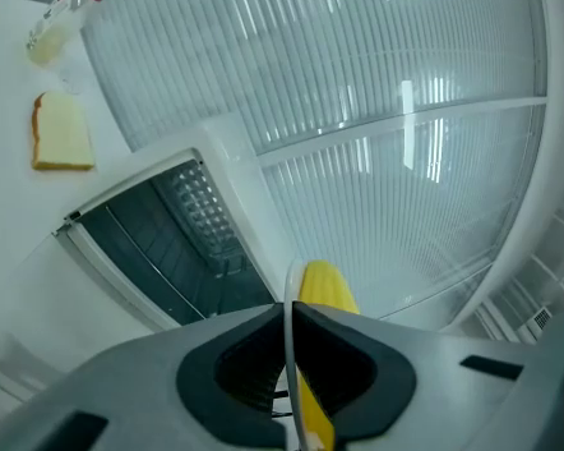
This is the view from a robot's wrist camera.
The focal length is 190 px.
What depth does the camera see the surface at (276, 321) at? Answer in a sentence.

The surface at (276, 321) lies at roughly 3.8 inches from the camera.

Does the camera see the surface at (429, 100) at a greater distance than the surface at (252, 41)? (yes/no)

Yes

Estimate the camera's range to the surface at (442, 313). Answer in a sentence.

The surface at (442, 313) lies at roughly 51.0 inches from the camera.

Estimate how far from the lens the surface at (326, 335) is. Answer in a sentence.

Measured from the camera, the surface at (326, 335) is 3.1 inches away.

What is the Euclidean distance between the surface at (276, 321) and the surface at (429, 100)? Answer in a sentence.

A string stretched from the surface at (276, 321) to the surface at (429, 100) would measure 23.5 inches.

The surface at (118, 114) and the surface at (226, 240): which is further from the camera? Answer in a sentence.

Of the surface at (118, 114) and the surface at (226, 240), the one farther from the camera is the surface at (226, 240).

